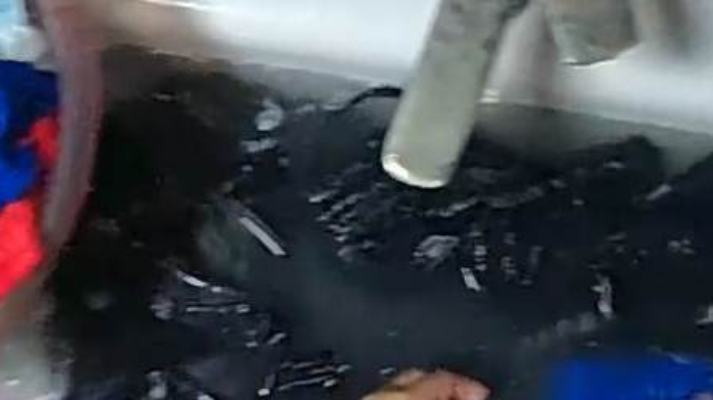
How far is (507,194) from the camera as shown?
0.621 metres

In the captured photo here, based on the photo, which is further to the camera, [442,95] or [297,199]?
[297,199]

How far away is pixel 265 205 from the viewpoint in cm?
62.6

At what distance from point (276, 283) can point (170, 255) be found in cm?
7.6

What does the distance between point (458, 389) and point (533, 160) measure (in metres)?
0.165

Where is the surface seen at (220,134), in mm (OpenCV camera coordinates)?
(-96, -45, 631)

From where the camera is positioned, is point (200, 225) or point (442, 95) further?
point (200, 225)

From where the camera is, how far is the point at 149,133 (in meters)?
0.627

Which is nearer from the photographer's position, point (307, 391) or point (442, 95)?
point (442, 95)

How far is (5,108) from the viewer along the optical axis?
0.450m

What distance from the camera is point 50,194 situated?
45.8 centimetres

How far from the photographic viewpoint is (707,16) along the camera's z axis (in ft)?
2.024

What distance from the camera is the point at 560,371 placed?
0.608 metres

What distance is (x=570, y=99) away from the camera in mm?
635

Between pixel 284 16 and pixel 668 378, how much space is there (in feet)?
1.128

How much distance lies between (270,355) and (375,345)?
0.071 meters

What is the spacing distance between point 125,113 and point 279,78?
11.1 cm

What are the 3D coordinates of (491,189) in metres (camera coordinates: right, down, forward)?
(0.086, -0.006, 0.622)

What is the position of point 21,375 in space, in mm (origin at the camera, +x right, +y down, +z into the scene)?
(-231, 120, 593)

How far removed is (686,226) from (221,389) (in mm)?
325

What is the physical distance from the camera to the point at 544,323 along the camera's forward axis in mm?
614
